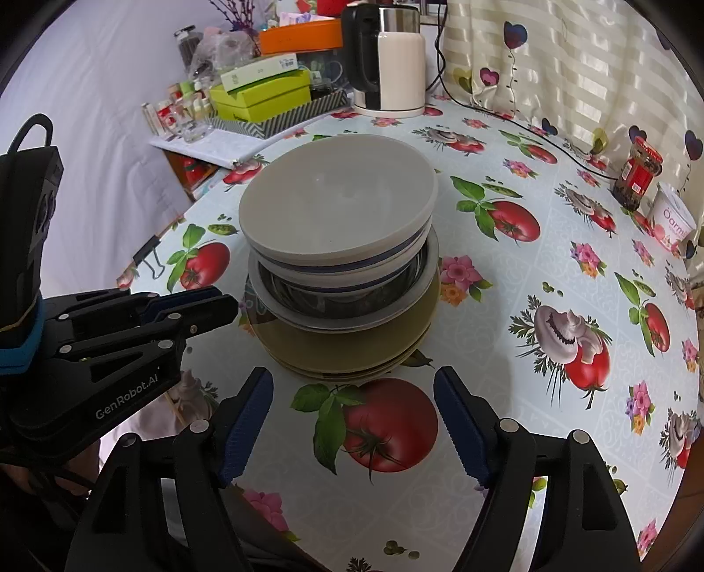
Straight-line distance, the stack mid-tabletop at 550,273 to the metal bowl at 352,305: 21.2 cm.
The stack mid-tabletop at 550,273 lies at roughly 21.8 cm from the camera.
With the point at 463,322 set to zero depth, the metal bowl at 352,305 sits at -5.3 cm.
